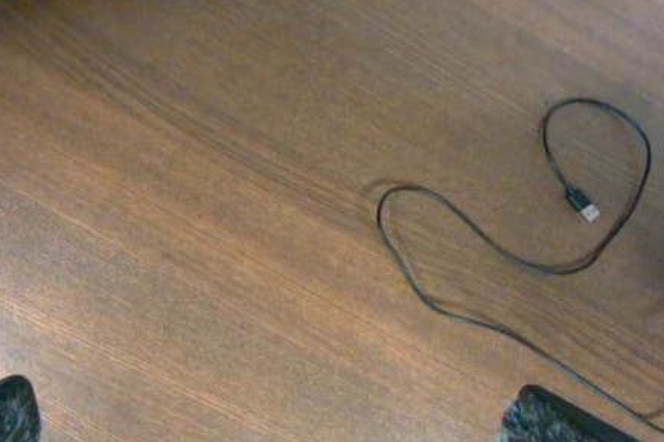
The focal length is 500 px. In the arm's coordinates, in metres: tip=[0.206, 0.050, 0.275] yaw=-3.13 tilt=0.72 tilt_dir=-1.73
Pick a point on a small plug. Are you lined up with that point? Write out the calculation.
Small plug: at (579, 200)
Going straight down, the gripper lands at: (225, 372)
Gap right in the picture ≈ 0.315 m
Gap up in the picture ≈ 0.152 m
Picture right, in the arm's axes = (cos(yaw), sin(yaw)) = (cos(-3.13), sin(-3.13)) = (-1.000, -0.012)
Picture up, in the arm's axes = (-sin(yaw), cos(yaw)) = (0.012, -1.000)
Move = gap right × picture right + gap up × picture up = 0.315 × (-1.000, -0.012) + 0.152 × (0.012, -1.000) = (-0.313, -0.156) m
Goal = tip + move = (0.206, 0.050) + (-0.313, -0.156) = (-0.107, -0.106) m
Length of the move = √((-0.313)² + (-0.156)²) = 0.350 m
Lined up (within 0.02 m)? 0.350 ≥ 0.02, so no
